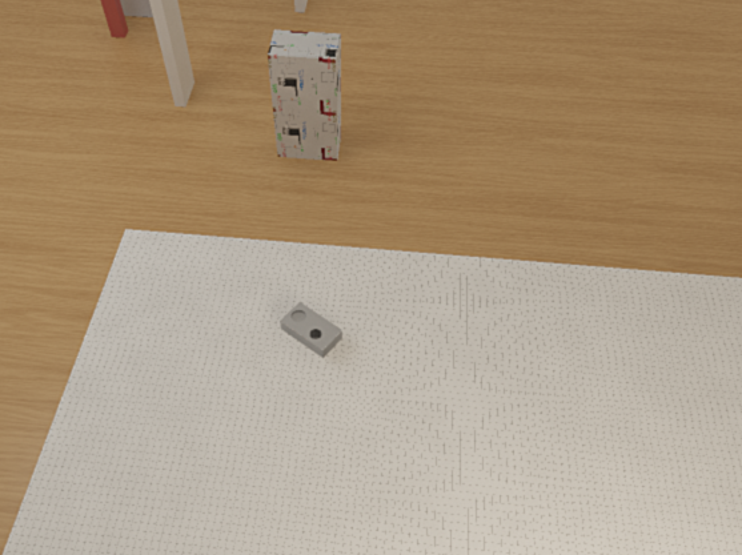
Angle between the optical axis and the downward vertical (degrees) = 38
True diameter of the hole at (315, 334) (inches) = 0.8
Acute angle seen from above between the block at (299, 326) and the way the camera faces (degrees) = 55
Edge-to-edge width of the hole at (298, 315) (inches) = 0.9
